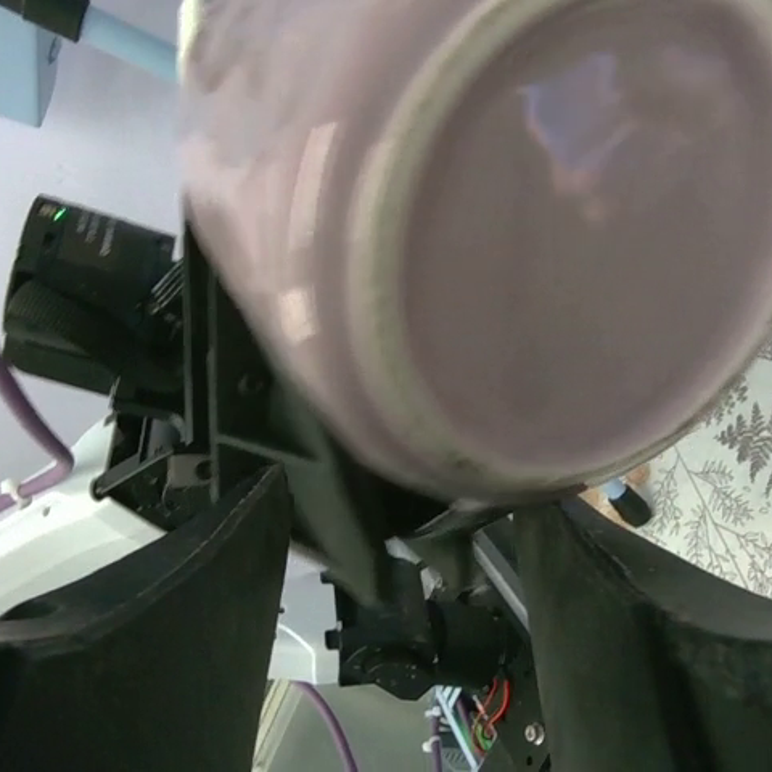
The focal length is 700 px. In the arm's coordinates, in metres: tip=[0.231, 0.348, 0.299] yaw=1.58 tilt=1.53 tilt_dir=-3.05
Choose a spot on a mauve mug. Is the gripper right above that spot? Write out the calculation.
Mauve mug: at (509, 180)
Where the gripper would land: (447, 492)
Error right in the picture ≈ 0.077 m
Error up in the picture ≈ -0.003 m
Picture right, in the arm's axes = (cos(yaw), sin(yaw)) = (cos(1.58), sin(1.58)) = (-0.009, 1.000)
Picture up, in the arm's axes = (-sin(yaw), cos(yaw)) = (-1.000, -0.009)
Move = error right × picture right + error up × picture up = 0.077 × (-0.009, 1.000) + (-0.003) × (-1.000, -0.009) = (0.002, 0.077) m
New position = tip + move = (0.231, 0.348) + (0.002, 0.077) = (0.233, 0.425) m
Distance to move = √(0.002² + 0.077²) = 0.077 m
Lined up (within 0.02 m)? 0.077 ≥ 0.02, so no
